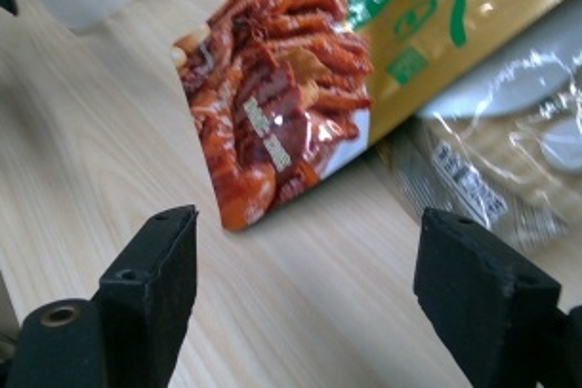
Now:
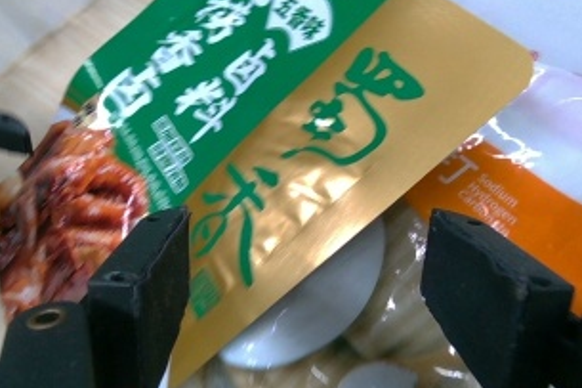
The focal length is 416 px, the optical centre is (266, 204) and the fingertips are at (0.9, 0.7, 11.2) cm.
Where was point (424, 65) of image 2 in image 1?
out of view
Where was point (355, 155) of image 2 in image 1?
out of view
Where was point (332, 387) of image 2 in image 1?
[538, 136]
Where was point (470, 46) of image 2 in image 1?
out of view
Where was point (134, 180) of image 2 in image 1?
out of view
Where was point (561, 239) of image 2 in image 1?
out of view
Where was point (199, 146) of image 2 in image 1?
out of view
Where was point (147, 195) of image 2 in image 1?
[348, 5]
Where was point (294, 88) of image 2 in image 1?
out of view
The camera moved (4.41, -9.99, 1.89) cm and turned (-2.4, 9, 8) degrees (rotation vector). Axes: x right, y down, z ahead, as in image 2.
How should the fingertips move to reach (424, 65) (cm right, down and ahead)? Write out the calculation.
In image 1: out of view, so can't triangulate
Estimated depth ≈ 13.2 cm
Right of the camera = (x - centre x) × depth / focal length = (424 - 266) × 13.2 / 416 = 5.0 cm
Down from the camera = (y - centre y) × depth / focal length = (65 - 204) × 13.2 / 416 = -4.4 cm
From the fingertips = (right, down, depth) - fingertips = (5.0, -4.4, 13.2) - (0.9, 0.7, 11.2) = (4.1, -5.1, 2.0) cm
Is that point where the fingertips would close? no
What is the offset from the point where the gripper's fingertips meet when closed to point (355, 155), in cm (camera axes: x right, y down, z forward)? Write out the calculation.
In image 1: out of view, so can't triangulate
Estimated depth ≈ 13.4 cm
Right of the camera = (x - centre x) × depth / focal length = (355 - 266) × 13.4 / 416 = 2.9 cm
Down from the camera = (y - centre y) × depth / focal length = (155 - 204) × 13.4 / 416 = -1.6 cm
From the fingertips = (right, down, depth) - fingertips = (2.9, -1.6, 13.4) - (0.9, 0.7, 11.2) = (2.0, -2.3, 2.2) cm
Is that point where the fingertips would close? no
